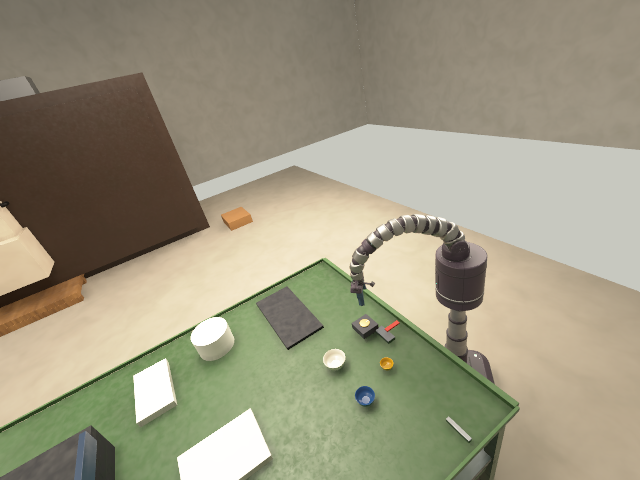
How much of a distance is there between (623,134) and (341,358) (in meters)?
6.902

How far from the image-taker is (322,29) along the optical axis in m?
9.168

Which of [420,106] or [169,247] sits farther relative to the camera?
[420,106]

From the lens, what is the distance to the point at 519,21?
6.081 meters

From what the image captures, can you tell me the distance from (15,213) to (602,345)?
7119 millimetres

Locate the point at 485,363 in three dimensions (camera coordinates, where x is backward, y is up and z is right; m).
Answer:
(-2.443, -0.985, 1.319)

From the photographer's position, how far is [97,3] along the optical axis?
653.3 centimetres

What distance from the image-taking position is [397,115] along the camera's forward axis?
32.248 ft

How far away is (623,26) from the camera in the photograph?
4.947 m

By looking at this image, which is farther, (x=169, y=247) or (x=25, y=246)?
(x=169, y=247)

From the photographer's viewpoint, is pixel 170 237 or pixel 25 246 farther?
pixel 170 237

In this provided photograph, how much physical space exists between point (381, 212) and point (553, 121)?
4353 mm

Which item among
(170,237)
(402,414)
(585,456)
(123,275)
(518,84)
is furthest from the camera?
(518,84)

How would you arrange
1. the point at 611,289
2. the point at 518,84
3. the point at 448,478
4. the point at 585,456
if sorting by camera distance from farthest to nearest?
the point at 518,84, the point at 611,289, the point at 585,456, the point at 448,478

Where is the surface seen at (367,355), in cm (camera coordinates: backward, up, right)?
(-194.7, -73.4, 30.2)

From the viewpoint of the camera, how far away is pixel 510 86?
6.708 m

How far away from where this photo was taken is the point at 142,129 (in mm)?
4851

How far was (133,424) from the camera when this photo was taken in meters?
1.857

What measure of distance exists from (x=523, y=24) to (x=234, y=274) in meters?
7.271

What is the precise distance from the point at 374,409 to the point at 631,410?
195.7cm

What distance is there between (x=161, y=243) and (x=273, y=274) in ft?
9.102

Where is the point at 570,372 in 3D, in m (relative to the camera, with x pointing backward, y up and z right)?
(-2.430, -1.051, 1.986)

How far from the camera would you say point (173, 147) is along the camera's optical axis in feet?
17.466
